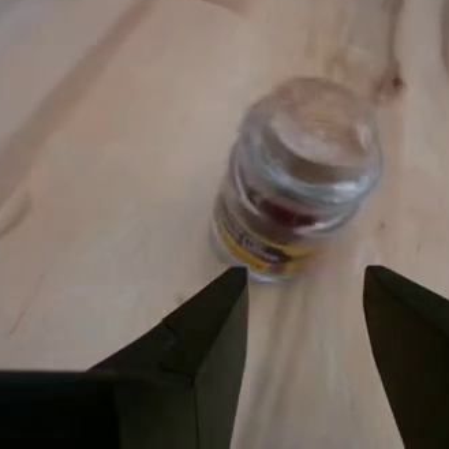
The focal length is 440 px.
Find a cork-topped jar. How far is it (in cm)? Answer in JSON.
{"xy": [302, 174], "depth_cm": 11.1}
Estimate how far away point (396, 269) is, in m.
0.163
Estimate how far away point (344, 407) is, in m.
0.132
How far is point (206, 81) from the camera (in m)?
0.193
